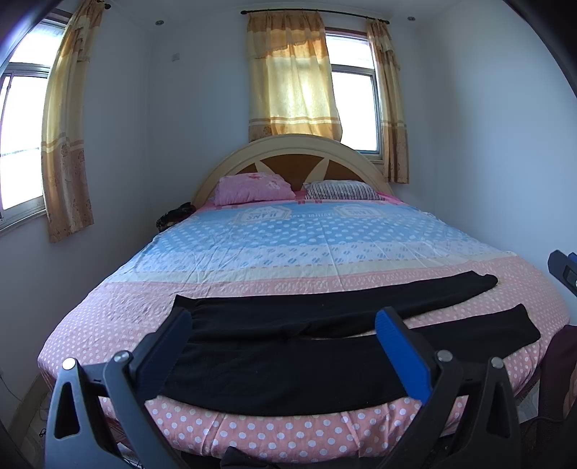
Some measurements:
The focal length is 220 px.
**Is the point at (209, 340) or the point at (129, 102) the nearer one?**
point at (209, 340)

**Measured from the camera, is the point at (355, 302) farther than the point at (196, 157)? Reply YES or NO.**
NO

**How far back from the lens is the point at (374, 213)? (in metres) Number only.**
1.239

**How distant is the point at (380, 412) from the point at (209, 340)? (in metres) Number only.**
0.319

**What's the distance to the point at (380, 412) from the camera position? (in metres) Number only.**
0.223

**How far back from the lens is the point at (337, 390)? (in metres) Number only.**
0.266

